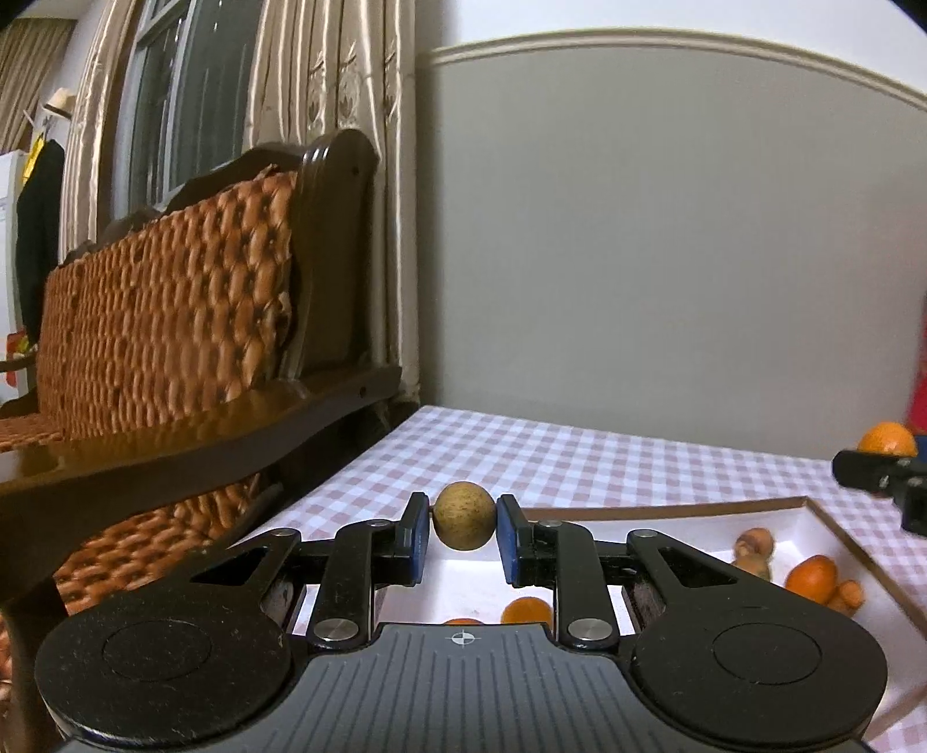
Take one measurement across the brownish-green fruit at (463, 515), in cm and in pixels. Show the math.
Physical size ≈ 2.4 cm
Edge pixels: (463, 481), (463, 549)
Size in the image = 549 − 481 = 68 px
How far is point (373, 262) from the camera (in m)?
0.579
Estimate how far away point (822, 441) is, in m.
0.445
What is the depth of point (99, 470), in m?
0.213
